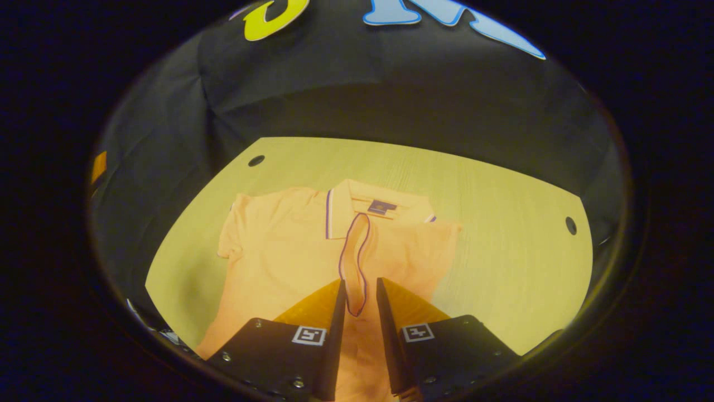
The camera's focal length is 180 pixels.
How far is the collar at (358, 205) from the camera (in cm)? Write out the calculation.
Physical size ~ 14.5 cm
Opposite edges: (325, 212), (416, 195)
Size in pixels = sqrt((416 - 325)**2 + (212 - 195)**2) = 93 px
Distance from the camera = focal length * physical size / size in pixels = 180 * 14.5 / 93 = 28.1 cm
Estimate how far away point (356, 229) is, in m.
0.22
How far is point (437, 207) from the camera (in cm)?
26.6
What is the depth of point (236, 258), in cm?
22.8
